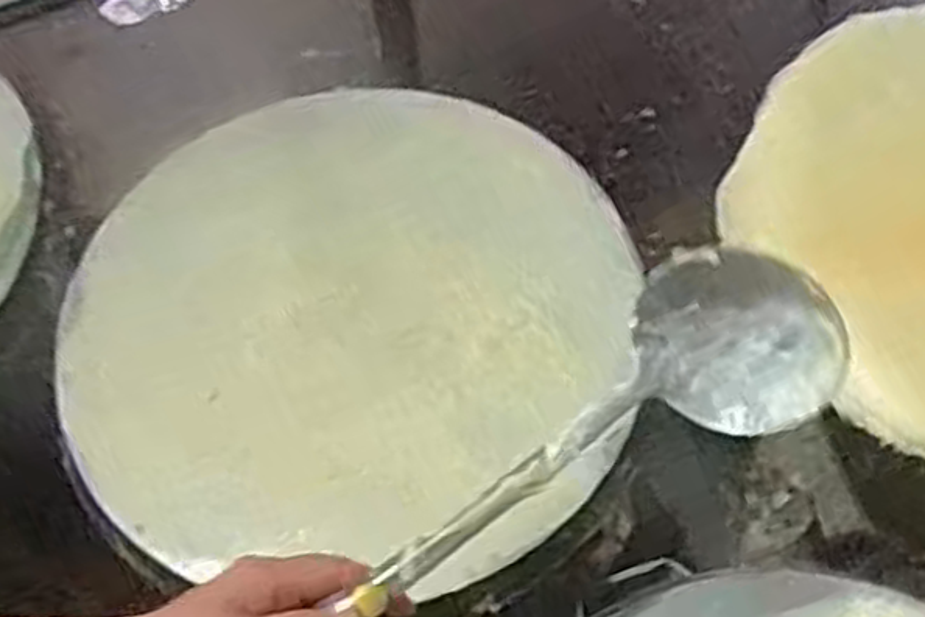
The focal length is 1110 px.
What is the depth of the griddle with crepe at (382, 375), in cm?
74.3
